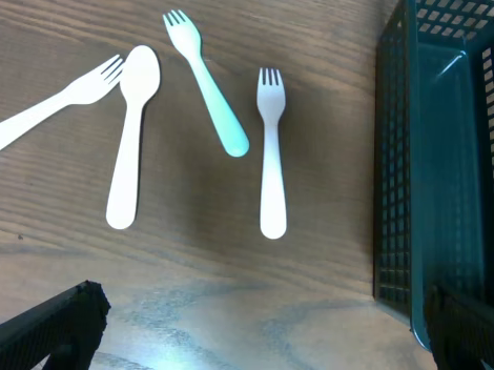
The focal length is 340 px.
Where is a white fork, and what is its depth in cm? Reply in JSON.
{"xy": [271, 98], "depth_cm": 31.5}
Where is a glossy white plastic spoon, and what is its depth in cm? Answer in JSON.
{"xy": [140, 77], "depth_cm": 30.4}
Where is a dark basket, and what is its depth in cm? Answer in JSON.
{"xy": [481, 224], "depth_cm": 31.0}
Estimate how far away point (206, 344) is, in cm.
26.3
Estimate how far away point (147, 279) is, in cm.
26.9
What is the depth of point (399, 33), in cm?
28.1
